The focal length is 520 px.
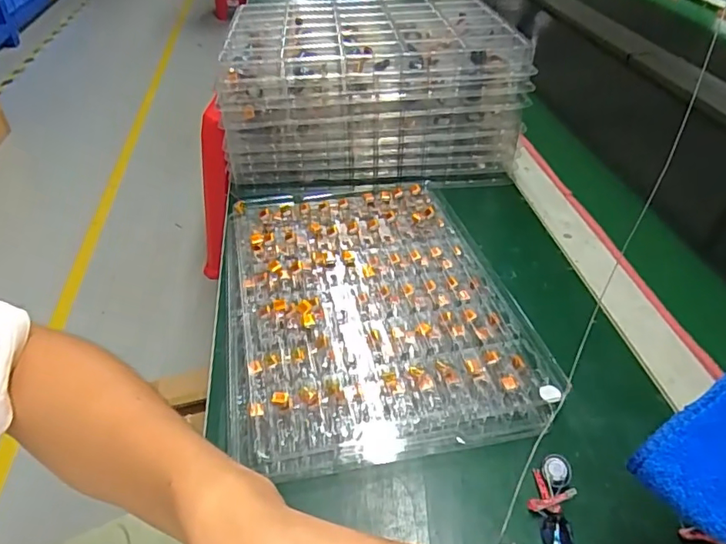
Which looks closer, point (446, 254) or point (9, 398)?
point (9, 398)

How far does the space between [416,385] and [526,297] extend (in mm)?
152

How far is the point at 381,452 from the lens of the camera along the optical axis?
308 mm

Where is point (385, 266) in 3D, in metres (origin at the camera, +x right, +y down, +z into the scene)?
(0.018, -0.005, 0.422)

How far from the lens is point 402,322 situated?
1.226ft

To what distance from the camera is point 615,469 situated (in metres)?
0.311

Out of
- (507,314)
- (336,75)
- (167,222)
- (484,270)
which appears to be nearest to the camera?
(507,314)

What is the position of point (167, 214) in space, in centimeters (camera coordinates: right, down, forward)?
(-71.9, -21.3, 189.4)

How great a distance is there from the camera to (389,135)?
51.0 centimetres

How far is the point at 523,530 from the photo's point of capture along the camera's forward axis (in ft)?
0.937

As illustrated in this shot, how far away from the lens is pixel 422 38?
0.517 m

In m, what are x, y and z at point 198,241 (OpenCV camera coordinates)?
(-0.562, -0.106, 1.761)

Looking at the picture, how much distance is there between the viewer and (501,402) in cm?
33.1

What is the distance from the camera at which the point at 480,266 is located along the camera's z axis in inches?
16.93

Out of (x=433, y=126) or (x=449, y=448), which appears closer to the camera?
(x=449, y=448)

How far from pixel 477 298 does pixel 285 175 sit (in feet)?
0.801

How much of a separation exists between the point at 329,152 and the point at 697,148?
53.7cm

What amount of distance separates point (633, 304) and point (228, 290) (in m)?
0.316

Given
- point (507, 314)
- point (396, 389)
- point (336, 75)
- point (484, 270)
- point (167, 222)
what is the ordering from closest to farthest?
point (396, 389) < point (507, 314) < point (484, 270) < point (336, 75) < point (167, 222)

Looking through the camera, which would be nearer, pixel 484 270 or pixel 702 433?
pixel 702 433

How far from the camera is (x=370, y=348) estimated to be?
35.4cm

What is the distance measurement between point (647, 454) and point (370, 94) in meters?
0.374

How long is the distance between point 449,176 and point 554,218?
0.374 feet
